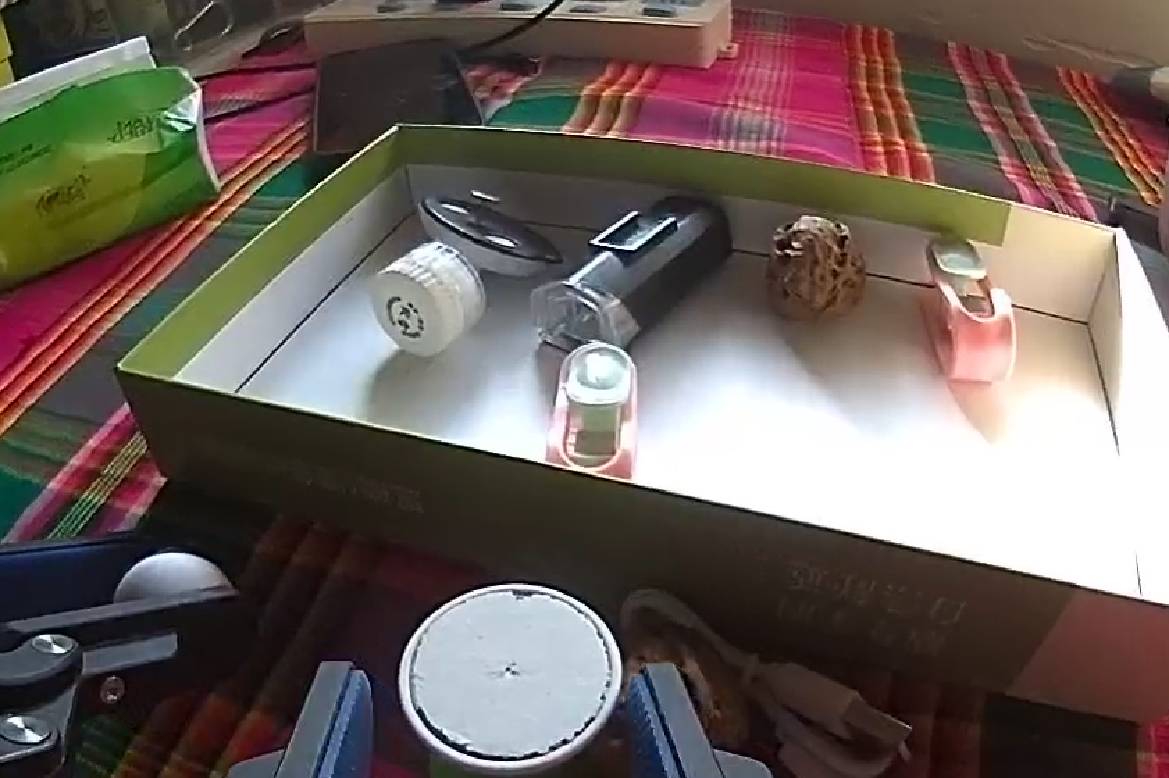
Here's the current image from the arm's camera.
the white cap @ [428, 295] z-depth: 0.216 m
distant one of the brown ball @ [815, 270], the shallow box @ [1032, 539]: The brown ball
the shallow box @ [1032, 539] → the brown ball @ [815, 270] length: 0.091 m
